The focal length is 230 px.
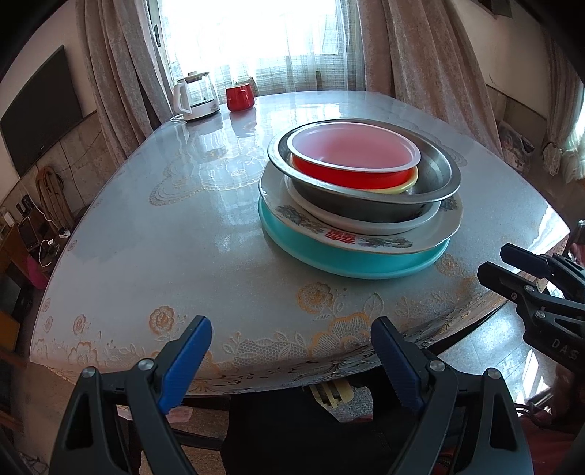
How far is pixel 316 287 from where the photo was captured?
16.9cm

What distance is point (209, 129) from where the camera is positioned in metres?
0.490

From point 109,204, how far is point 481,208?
23.76 inches

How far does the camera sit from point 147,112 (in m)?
0.777

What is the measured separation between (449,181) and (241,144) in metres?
0.355

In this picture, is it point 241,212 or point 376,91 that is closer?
point 241,212

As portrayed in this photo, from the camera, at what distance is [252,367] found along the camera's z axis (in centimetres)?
13.6

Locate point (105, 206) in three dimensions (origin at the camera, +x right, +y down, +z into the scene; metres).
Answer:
(-0.346, -0.089, 0.305)

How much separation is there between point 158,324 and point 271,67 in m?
1.235

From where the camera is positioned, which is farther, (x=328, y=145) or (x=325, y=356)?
(x=328, y=145)

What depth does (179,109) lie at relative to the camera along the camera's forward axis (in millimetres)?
521

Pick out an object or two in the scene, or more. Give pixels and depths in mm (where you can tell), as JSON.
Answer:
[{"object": "kettle", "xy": [196, 97]}, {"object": "steel basin", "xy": [437, 175], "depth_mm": 160}, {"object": "white shallow dish", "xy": [369, 225], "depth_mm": 153}, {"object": "table", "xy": [154, 234], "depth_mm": 230}, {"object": "yellow bowl", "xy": [414, 177], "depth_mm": 151}, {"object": "patterned plate", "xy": [402, 243], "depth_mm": 141}]

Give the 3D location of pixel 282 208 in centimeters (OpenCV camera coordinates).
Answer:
(-0.7, -3.5, 17.2)

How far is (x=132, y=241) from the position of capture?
0.226m

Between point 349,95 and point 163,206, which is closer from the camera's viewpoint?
point 163,206

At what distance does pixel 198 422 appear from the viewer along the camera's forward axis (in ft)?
2.141

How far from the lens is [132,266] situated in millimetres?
200

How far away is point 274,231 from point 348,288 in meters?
0.079
